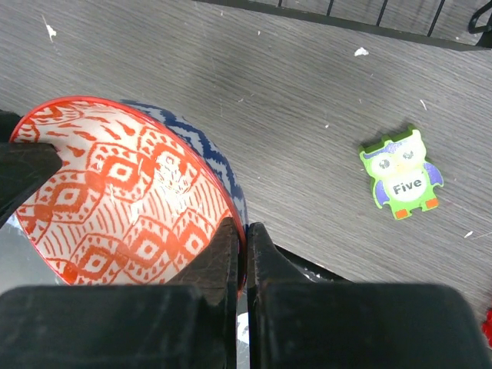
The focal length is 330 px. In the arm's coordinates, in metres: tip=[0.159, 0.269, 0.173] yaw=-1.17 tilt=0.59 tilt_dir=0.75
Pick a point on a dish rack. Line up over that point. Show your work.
Dish rack: pixel (455, 24)
Going straight down, the gripper lands at: (287, 152)
Offset right in the image ≈ 0.119 m
Offset up in the image ≈ 0.103 m
Image right, in the arm's axes = (cos(yaw), sin(yaw)) = (cos(-1.17), sin(-1.17)) = (0.390, -0.921)
Image up, in the arm's axes = (-sin(yaw), cos(yaw)) = (0.921, 0.390)
Move = offset right × image right + offset up × image up = 0.119 × (0.390, -0.921) + 0.103 × (0.921, 0.390) = (0.141, -0.069) m
Goal = tip + move = (0.159, 0.269) + (0.141, -0.069) = (0.300, 0.200) m
Distance to move = √(0.141² + (-0.069)²) = 0.157 m
Lined up already (within 0.02 m)? 0.157 ≥ 0.02, so no
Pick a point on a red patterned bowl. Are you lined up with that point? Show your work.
Red patterned bowl: pixel (120, 219)
Going straight down, the gripper lands at: (287, 152)
Offset right in the image ≈ -0.067 m
Offset up in the image ≈ -0.003 m
Image right, in the arm's axes = (cos(yaw), sin(yaw)) = (cos(-1.17), sin(-1.17)) = (0.390, -0.921)
Image up, in the arm's axes = (-sin(yaw), cos(yaw)) = (0.921, 0.390)
Move = offset right × image right + offset up × image up = -0.067 × (0.390, -0.921) + (-0.003) × (0.921, 0.390) = (-0.029, 0.061) m
Goal = tip + move = (0.159, 0.269) + (-0.029, 0.061) = (0.130, 0.330) m
Distance to move = √((-0.029)² + 0.061²) = 0.068 m
Lined up (within 0.02 m)? 0.068 ≥ 0.02, so no
